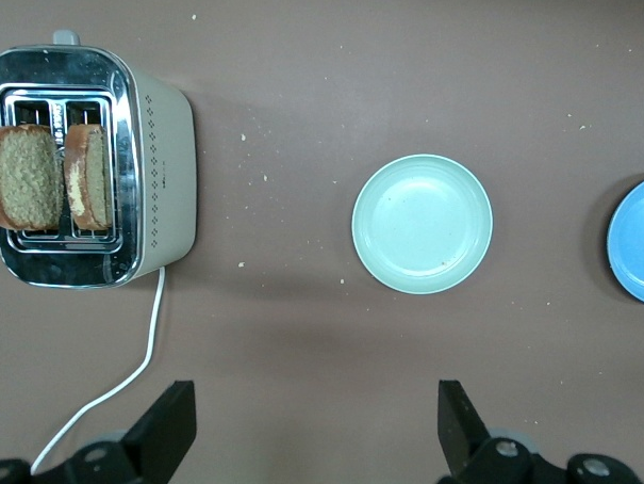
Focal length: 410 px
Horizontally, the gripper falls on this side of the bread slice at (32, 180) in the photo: right
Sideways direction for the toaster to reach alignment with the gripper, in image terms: right.
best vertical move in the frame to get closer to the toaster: up
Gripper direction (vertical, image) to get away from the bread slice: down.
